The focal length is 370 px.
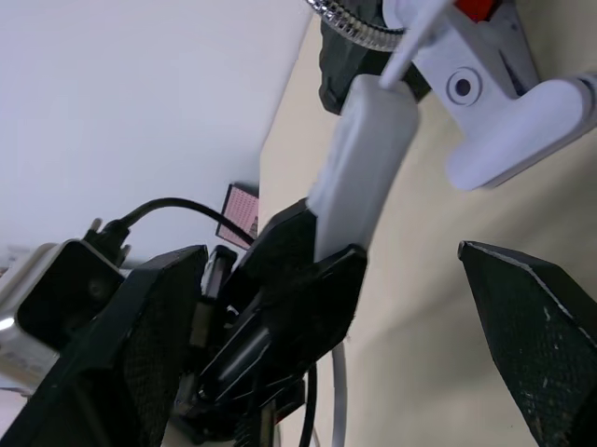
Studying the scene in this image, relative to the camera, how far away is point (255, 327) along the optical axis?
0.10m

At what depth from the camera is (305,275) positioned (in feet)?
0.30

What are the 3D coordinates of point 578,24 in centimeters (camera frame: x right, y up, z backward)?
(13.0, 9.1, -16.7)

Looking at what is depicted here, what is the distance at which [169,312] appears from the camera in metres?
0.07

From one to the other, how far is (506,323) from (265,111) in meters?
0.75

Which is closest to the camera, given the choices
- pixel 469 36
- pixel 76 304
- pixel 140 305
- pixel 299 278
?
pixel 140 305

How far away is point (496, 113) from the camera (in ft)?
0.57

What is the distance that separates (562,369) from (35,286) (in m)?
0.15

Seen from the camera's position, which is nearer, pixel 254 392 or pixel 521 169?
pixel 254 392

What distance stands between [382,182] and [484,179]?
0.14m

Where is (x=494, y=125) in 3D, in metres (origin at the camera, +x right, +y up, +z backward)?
(0.098, 0.048, -0.178)

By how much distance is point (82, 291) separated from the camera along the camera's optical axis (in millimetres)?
136

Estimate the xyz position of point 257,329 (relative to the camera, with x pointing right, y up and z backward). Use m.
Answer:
(-0.010, -0.028, -0.096)

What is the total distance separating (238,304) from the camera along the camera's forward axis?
0.475 ft

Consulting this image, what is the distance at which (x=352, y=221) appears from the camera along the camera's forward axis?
0.09 m

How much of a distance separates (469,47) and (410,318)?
169mm

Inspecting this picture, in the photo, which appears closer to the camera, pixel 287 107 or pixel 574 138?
pixel 574 138

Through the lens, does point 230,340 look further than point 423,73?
No

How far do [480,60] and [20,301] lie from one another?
21.4 centimetres

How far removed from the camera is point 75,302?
13.3 cm

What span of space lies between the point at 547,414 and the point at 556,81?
0.463 feet

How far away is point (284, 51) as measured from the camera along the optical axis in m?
0.66

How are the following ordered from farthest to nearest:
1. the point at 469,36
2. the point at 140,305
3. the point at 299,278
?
the point at 469,36
the point at 299,278
the point at 140,305
